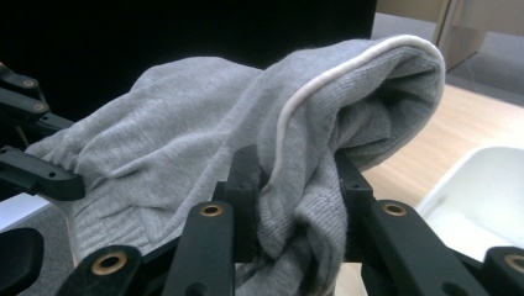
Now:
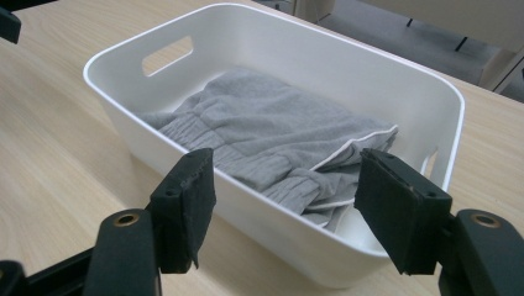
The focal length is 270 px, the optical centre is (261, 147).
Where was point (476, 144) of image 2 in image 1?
out of view
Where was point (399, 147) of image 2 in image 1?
out of view
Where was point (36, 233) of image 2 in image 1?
out of view
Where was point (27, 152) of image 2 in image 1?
out of view
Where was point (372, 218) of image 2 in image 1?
on the gripper
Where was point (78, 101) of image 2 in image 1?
hidden
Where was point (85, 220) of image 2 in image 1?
out of view
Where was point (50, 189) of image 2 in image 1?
out of view
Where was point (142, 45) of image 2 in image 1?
hidden
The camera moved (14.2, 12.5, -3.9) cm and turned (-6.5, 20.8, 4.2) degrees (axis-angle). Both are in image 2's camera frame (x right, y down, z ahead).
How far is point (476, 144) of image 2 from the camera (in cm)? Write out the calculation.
In image 1: out of view, so can't triangulate
Estimated depth ≈ 32.8 cm
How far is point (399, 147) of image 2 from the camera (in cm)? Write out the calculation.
In image 1: out of view, so can't triangulate
Estimated depth ≈ 29.2 cm
